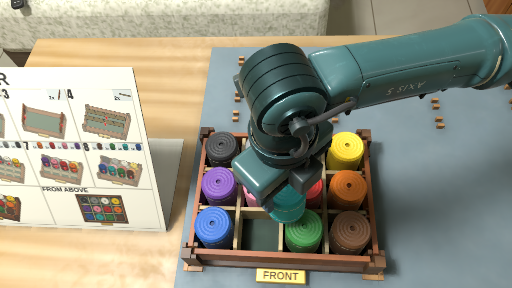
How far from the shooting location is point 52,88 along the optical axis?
20.29 inches

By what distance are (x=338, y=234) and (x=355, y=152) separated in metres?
0.14

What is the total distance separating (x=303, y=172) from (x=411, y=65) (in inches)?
5.58

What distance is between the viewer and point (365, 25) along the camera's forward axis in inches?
77.45

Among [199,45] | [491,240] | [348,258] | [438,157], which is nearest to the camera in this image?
[348,258]

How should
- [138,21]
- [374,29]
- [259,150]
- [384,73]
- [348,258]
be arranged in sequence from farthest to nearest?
[374,29] > [138,21] > [348,258] > [259,150] > [384,73]

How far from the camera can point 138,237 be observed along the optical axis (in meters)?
0.65

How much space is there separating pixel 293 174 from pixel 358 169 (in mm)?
322

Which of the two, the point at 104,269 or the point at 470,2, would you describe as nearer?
the point at 104,269

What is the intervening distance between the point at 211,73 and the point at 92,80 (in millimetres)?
340

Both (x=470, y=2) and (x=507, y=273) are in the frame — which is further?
(x=470, y=2)

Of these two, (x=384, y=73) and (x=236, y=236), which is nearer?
(x=384, y=73)

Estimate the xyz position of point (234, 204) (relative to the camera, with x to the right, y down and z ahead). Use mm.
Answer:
(-37, 104, 620)

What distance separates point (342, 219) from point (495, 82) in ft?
0.91

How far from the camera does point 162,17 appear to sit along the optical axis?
1391 millimetres

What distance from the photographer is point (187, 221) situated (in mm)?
644

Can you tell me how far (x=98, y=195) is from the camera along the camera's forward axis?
0.61 m

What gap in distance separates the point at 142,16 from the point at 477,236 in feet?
4.27

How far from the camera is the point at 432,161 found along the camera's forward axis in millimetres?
668

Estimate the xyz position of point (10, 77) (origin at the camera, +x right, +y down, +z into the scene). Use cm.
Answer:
(-34.8, -9.4, 51.2)

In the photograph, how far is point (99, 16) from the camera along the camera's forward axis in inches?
55.33

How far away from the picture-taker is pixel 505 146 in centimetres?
67.3

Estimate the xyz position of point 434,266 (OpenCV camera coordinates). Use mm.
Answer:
(286, 196, 578)
